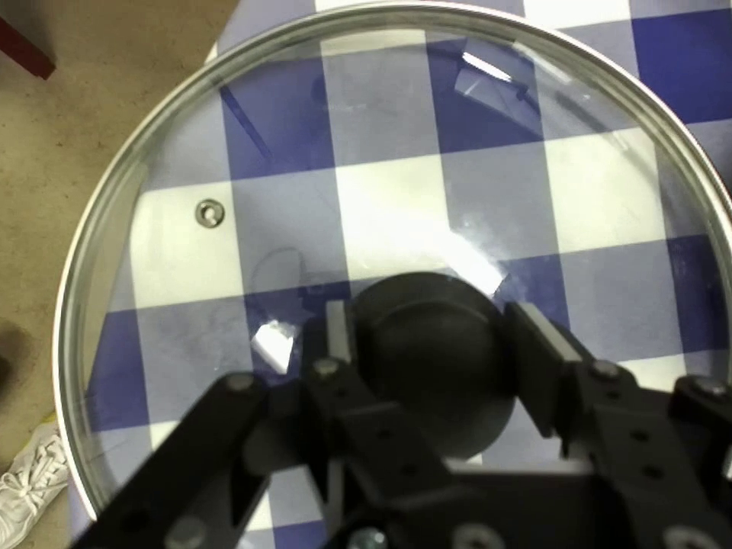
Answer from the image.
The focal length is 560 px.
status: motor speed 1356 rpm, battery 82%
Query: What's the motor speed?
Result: 1356 rpm
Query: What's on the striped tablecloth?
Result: It's checkered, not striped; a glass lid is on it.
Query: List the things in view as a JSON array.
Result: ["glass lid", "black lid knob", "checkered tablecloth", "gripper", "white shoe", "floor"]
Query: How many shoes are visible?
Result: There is one shoe visible.
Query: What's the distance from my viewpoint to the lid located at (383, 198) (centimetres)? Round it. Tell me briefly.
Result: Relative to the camera, the lid located at (383, 198) sits at a depth of 22 centimeters.
